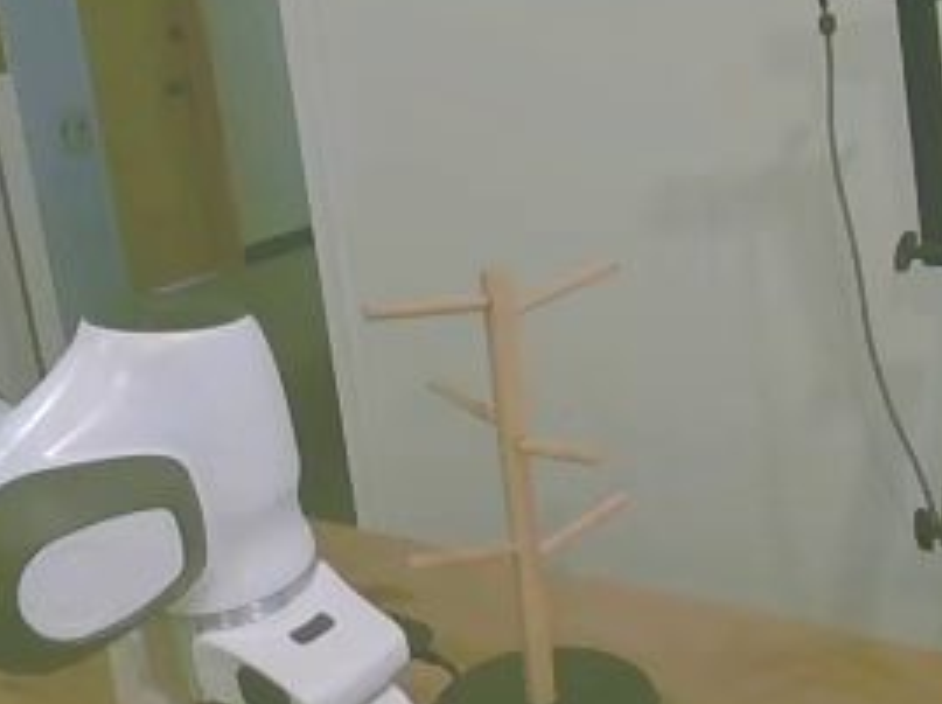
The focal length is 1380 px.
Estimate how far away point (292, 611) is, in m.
0.612
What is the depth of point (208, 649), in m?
0.599
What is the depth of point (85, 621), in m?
0.536
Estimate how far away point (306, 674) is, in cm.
58.3
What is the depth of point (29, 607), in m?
0.523
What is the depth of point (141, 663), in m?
0.693
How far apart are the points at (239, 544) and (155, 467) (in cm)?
6.2
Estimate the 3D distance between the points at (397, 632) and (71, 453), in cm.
16.7
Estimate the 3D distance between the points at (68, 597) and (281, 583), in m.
0.107
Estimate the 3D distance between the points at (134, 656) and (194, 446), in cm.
17.8
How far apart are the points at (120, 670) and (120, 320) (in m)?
0.229
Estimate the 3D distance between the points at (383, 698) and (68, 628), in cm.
14.7
